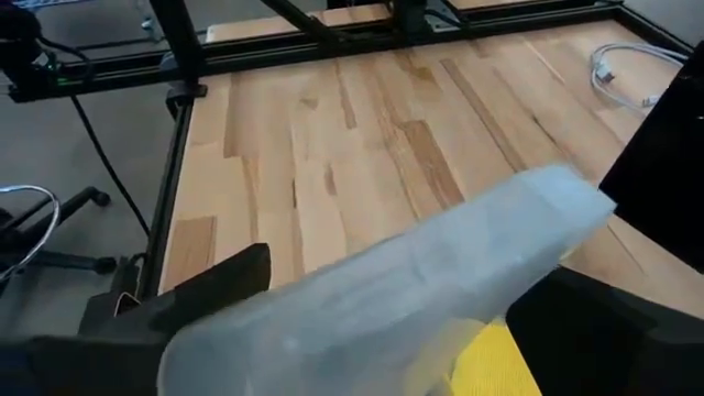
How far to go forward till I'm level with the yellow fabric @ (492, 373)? Approx. 0.113 m
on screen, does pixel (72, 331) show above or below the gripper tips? Below
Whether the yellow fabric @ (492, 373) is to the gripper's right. Yes
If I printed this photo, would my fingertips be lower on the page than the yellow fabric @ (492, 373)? No
